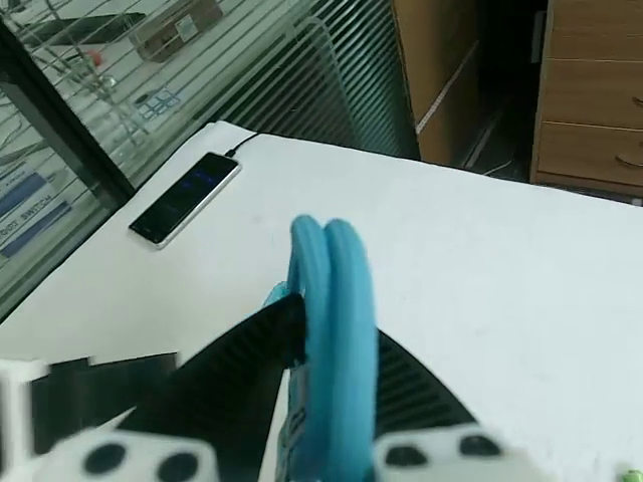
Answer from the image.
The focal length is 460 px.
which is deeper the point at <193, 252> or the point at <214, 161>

The point at <214, 161>.

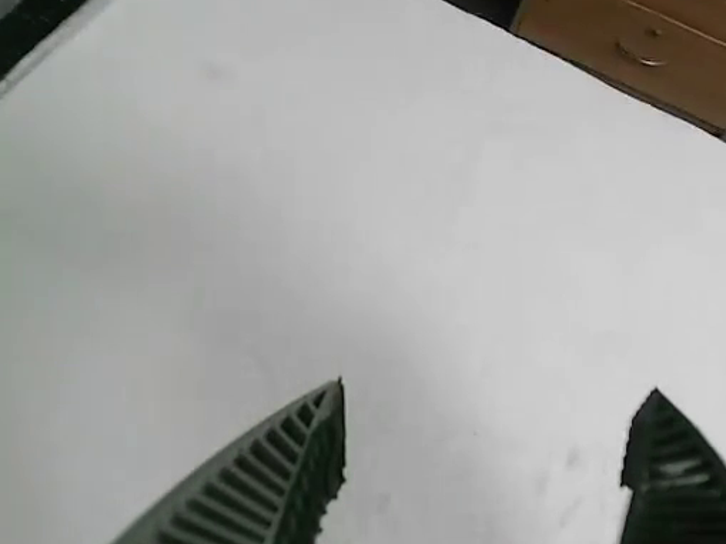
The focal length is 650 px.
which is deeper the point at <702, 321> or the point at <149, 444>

The point at <702, 321>.

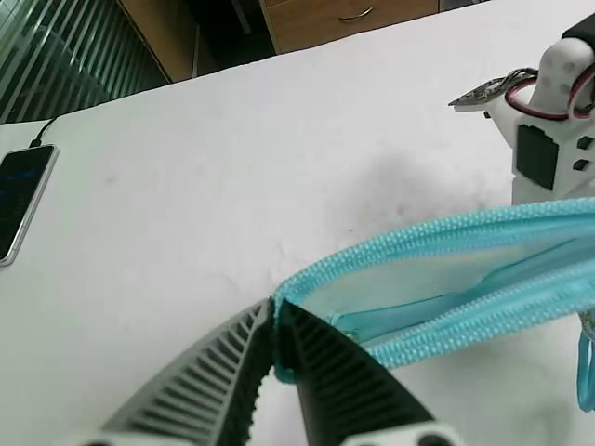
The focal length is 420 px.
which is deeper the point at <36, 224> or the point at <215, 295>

The point at <36, 224>.

